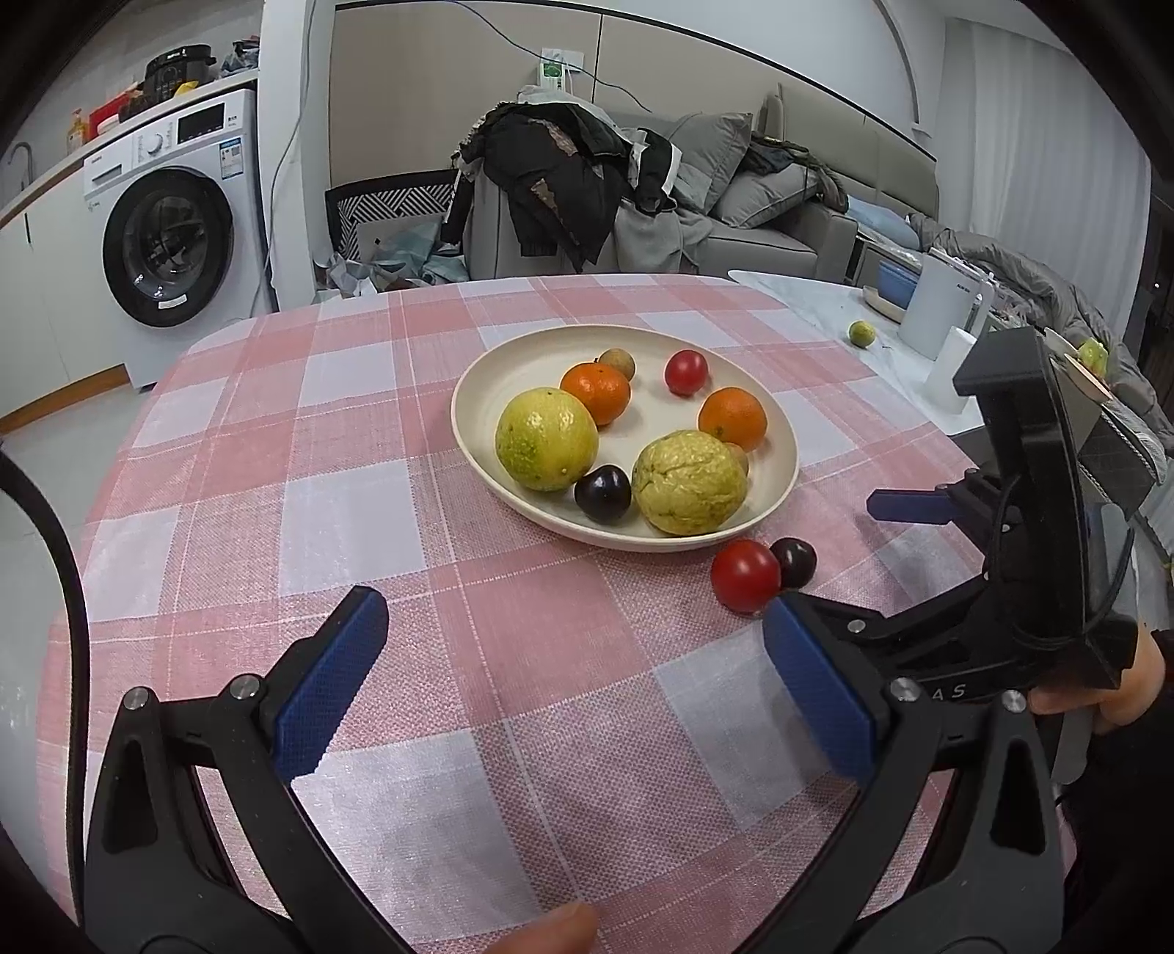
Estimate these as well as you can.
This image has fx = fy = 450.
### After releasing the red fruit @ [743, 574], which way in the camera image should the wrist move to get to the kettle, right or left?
right

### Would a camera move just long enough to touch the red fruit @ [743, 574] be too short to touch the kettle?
yes

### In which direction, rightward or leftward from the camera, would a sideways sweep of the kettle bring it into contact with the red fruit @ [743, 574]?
leftward

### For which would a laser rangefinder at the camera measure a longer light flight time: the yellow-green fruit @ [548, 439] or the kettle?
the kettle

